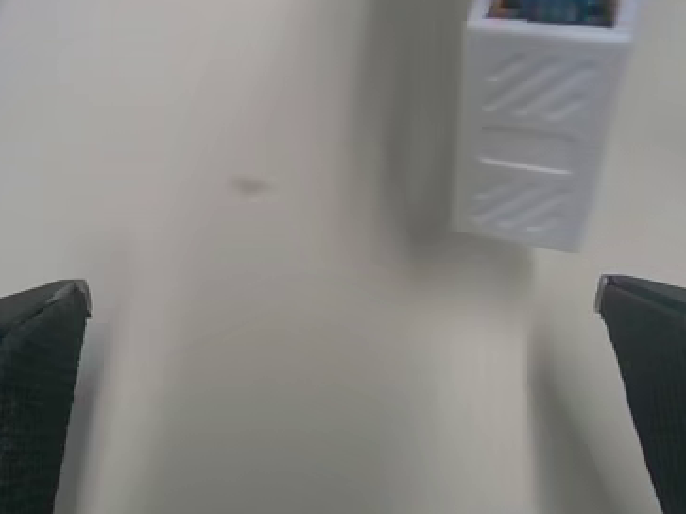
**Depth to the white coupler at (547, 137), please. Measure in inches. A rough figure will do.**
4

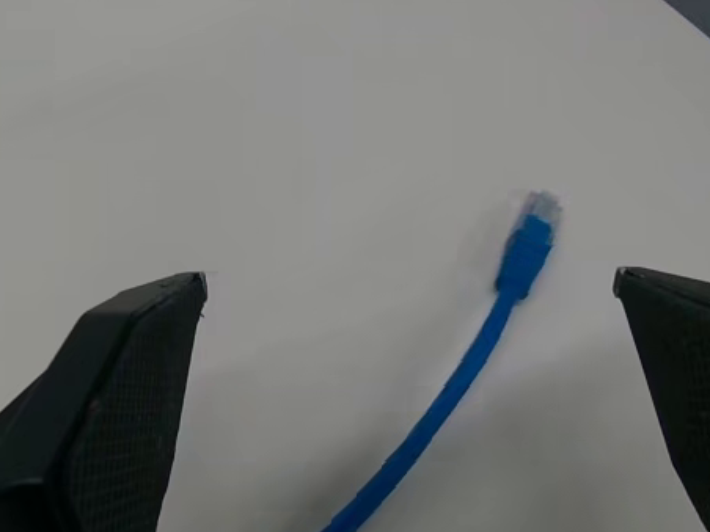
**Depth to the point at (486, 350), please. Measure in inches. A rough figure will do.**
6

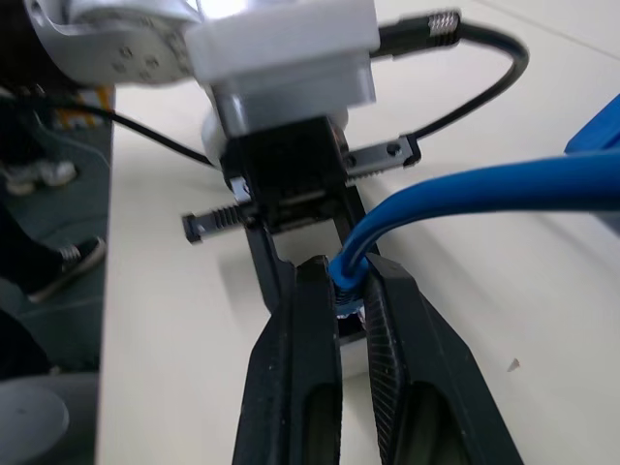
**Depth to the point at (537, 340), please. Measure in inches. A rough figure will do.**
6

